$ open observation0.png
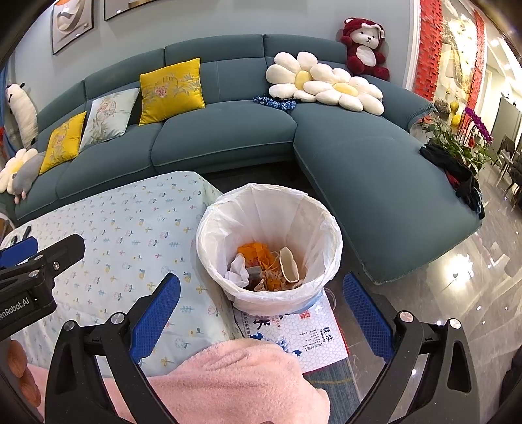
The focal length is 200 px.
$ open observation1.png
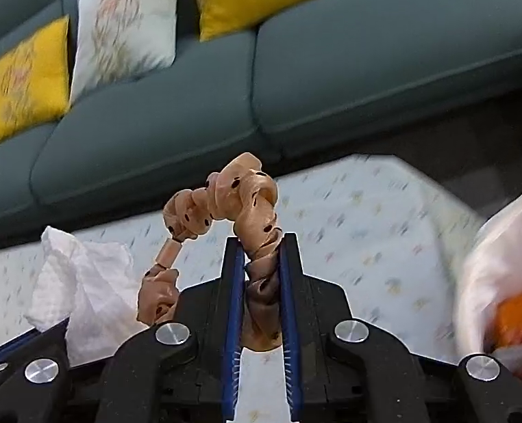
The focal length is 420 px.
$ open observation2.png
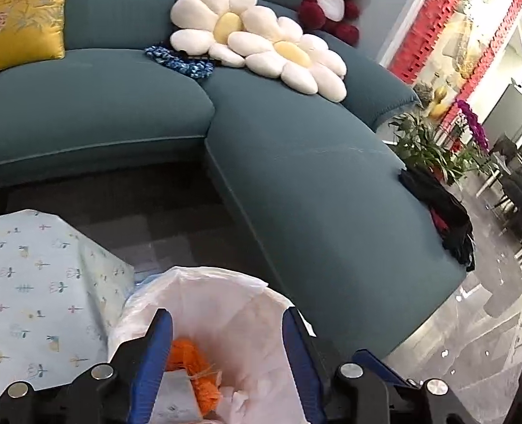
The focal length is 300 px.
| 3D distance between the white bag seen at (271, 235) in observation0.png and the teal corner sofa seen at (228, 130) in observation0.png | 23 in. |
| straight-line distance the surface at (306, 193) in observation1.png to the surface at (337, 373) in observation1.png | 19 in. |
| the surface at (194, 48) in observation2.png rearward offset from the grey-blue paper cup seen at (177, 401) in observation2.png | 26 in. |
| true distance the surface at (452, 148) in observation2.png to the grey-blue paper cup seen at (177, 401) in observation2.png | 94 in. |
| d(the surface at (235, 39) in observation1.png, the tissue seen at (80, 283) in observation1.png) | 43 in. |
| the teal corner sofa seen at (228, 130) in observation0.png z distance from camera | 33 in. |
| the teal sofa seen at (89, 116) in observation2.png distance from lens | 25 in. |
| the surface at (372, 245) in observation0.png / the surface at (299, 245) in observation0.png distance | 8 in. |
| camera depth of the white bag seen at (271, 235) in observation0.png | 20 in. |
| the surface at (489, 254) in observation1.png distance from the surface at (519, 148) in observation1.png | 31 in. |
